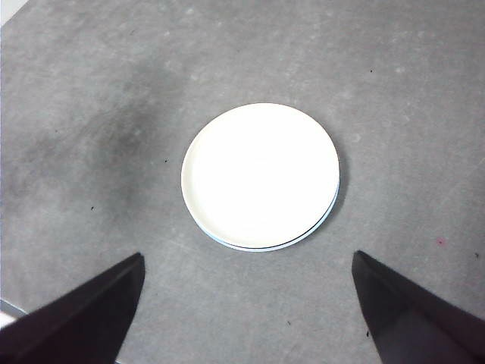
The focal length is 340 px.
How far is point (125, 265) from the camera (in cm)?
10.9
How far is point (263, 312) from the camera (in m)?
0.383
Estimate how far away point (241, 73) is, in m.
0.569
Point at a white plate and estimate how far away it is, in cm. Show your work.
Location: (260, 168)
Edges: (181, 177), (338, 177)
Size in the image = 338 − 181 = 157 px
Physical size ≈ 20.8 cm
Distance = focal length × physical size ÷ size in the image = 340 × 20.8 ÷ 157 = 45.0 cm
